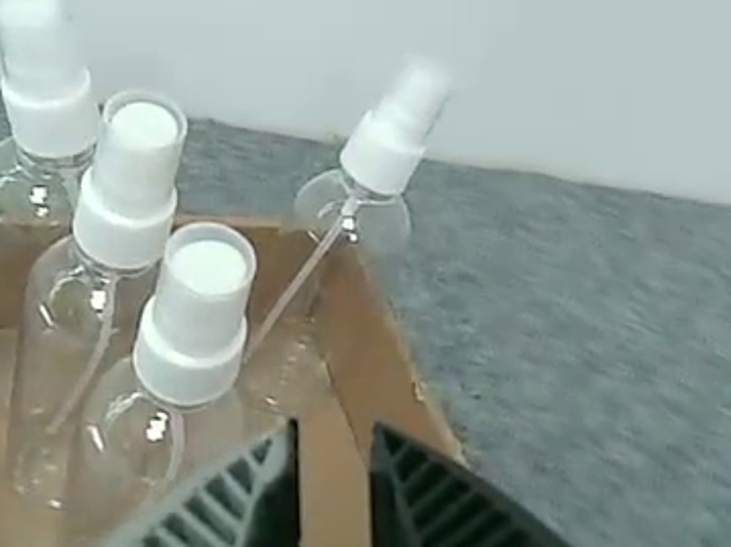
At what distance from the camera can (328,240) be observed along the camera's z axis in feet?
1.192

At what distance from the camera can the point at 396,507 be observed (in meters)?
0.116

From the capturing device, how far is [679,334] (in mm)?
553

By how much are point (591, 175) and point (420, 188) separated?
123mm

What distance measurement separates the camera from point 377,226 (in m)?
0.352

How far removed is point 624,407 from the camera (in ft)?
1.577

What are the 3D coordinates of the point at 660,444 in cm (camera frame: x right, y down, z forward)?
(15.4, 8.9, 46.8)

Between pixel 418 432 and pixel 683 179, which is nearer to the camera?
pixel 418 432

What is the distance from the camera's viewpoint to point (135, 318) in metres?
0.272

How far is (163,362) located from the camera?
22.6 cm

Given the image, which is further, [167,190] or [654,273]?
[654,273]

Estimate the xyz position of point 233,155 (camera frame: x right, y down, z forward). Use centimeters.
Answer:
(-7.6, -6.8, 54.1)

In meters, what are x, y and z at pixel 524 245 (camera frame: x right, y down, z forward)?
(0.099, -0.018, 0.570)

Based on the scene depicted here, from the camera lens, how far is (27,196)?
0.980 feet

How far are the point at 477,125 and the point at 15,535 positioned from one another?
0.360 metres

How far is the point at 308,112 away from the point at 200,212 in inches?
3.86

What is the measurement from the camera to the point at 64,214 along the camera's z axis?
0.296 metres

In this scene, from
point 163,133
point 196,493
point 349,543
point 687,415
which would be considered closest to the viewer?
point 196,493

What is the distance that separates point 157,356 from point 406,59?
343 mm

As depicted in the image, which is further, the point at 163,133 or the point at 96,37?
the point at 96,37

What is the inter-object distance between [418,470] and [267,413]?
28.8 centimetres

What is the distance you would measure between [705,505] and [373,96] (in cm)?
29.0

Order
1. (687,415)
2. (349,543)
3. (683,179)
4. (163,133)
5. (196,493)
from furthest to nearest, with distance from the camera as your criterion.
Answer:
1. (683,179)
2. (687,415)
3. (349,543)
4. (163,133)
5. (196,493)
